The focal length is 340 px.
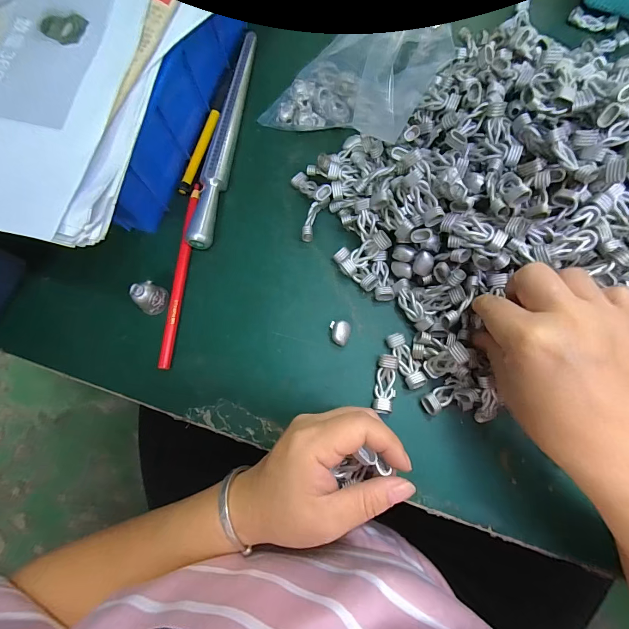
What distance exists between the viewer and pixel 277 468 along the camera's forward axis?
20.7cm

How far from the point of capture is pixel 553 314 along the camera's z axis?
0.624ft

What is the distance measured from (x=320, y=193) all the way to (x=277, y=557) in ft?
0.904

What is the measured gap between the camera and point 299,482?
0.654ft

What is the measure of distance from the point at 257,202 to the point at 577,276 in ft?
0.836

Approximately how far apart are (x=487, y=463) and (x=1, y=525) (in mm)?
1481

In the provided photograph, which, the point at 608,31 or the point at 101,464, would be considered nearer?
the point at 608,31

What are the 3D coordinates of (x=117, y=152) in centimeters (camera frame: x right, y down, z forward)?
(-13.1, -10.8, 22.5)

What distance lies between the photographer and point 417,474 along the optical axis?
0.857ft

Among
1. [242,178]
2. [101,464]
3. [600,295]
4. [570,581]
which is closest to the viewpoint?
[600,295]

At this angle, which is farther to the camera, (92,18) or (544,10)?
(544,10)

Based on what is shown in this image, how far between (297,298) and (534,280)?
0.174 meters

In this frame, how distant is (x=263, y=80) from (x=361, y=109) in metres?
0.110

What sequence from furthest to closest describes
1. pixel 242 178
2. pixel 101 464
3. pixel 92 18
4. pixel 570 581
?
pixel 101 464, pixel 570 581, pixel 242 178, pixel 92 18

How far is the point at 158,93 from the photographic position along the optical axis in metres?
0.251

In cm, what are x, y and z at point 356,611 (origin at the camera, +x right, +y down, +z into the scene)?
(2.6, 18.0, 20.5)

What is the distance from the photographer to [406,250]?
277 millimetres

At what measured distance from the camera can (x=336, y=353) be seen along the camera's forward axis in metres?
0.283

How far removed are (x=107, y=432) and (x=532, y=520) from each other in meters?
1.120

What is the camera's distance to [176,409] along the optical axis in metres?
0.279

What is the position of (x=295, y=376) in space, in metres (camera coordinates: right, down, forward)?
(-0.016, 0.051, 0.282)

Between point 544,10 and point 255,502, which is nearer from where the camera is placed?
point 255,502

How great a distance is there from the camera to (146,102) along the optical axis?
0.236 meters
